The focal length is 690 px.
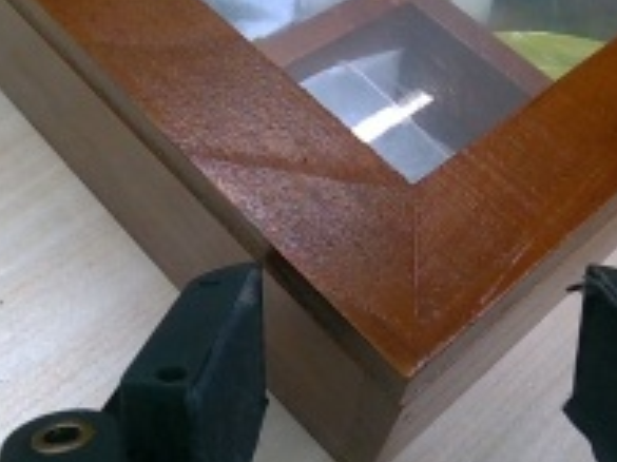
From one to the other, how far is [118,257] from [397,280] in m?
0.090

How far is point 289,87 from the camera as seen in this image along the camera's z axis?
111 millimetres

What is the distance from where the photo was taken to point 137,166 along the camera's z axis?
0.130 meters

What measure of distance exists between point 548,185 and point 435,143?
3.4 cm

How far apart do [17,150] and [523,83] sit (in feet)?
0.413

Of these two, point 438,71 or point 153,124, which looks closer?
point 153,124

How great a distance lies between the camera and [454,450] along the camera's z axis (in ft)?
0.465

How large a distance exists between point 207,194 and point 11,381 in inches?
2.98

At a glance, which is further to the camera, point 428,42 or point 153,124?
point 428,42

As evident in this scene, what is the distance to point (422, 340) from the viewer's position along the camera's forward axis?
0.299ft

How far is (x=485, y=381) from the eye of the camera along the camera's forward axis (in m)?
0.151

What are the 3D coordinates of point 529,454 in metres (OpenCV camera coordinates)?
(0.048, 0.048, 0.142)

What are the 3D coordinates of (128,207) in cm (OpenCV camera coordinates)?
(-3.9, -0.5, 15.4)

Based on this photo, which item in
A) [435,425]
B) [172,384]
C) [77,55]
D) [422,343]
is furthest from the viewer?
[435,425]

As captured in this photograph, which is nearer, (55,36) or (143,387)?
(143,387)

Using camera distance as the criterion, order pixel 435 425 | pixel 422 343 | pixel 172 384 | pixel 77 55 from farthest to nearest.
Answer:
pixel 435 425 > pixel 77 55 > pixel 422 343 > pixel 172 384

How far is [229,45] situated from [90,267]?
0.071 metres

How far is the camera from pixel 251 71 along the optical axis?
116 millimetres

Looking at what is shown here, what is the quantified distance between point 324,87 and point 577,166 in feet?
0.166

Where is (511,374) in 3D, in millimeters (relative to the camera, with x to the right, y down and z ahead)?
(46, 33, 152)

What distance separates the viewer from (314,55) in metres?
0.135

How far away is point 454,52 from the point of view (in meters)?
0.138

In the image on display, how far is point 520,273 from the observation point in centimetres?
9.3
